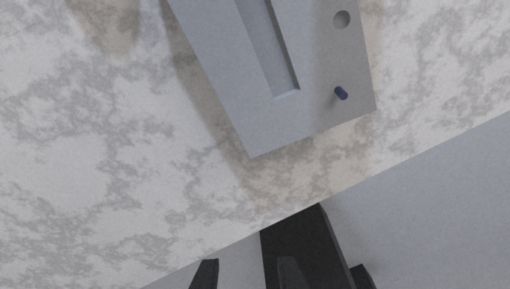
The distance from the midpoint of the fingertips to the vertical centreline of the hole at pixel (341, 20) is 12.6 cm.
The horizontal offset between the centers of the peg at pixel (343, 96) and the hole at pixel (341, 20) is 4.8 cm.
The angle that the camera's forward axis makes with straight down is 33 degrees.
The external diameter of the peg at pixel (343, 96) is 0.6 cm.
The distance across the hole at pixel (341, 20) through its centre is 1.2 cm.
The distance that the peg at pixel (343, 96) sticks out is 1.2 cm.
